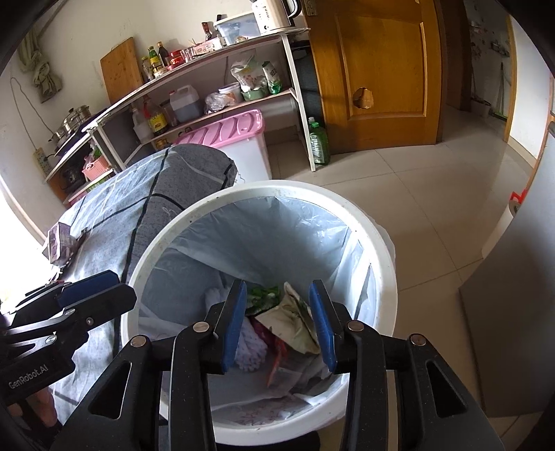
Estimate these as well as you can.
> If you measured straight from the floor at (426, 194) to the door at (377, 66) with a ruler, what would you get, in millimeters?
688 mm
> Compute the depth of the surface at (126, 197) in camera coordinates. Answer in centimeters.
31.4 cm
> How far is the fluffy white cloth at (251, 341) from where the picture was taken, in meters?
0.224 m
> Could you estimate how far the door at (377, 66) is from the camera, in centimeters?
73.1 cm
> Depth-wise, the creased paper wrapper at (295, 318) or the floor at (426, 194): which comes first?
the creased paper wrapper
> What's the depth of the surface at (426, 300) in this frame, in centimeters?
53.9 cm
